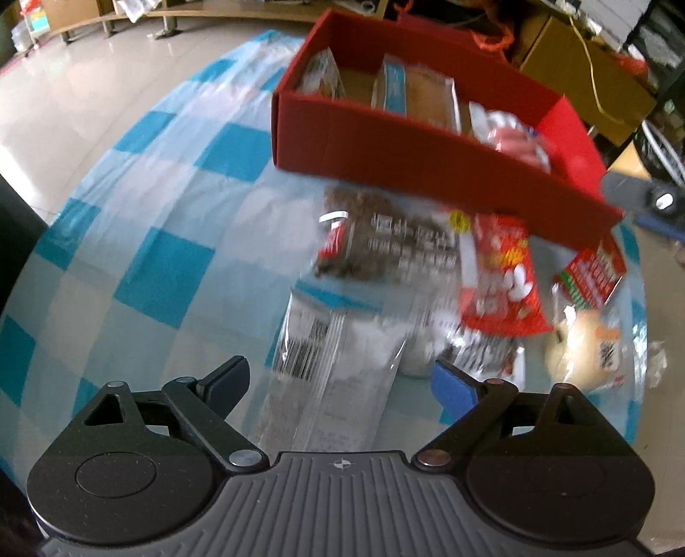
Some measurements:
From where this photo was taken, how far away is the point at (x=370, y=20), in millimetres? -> 235 mm
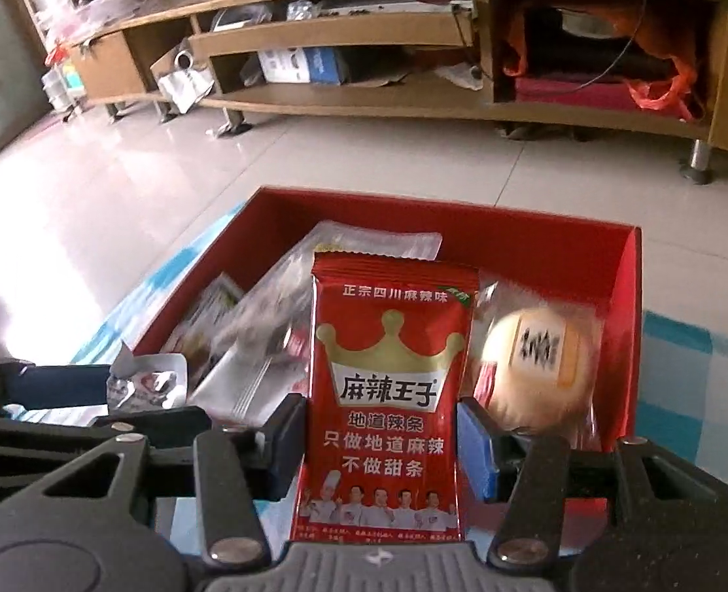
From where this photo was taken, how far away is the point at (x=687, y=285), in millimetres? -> 618 mm
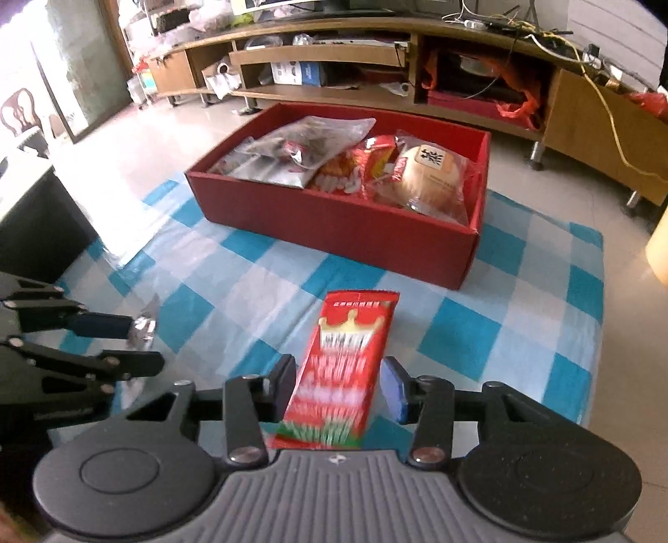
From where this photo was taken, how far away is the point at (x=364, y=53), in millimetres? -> 689 mm
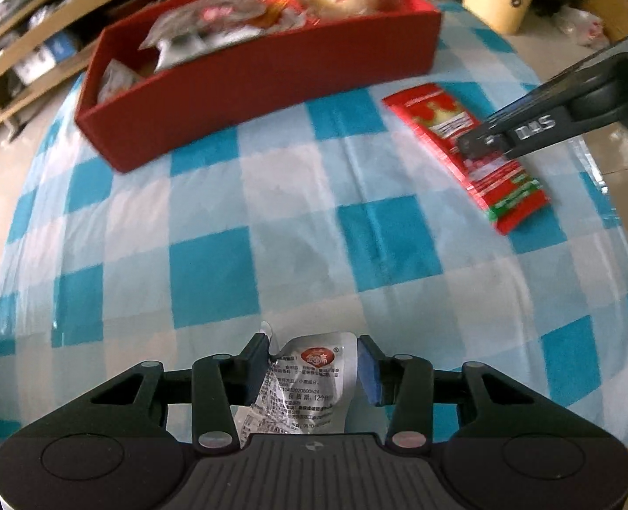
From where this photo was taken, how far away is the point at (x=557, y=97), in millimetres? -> 88 mm
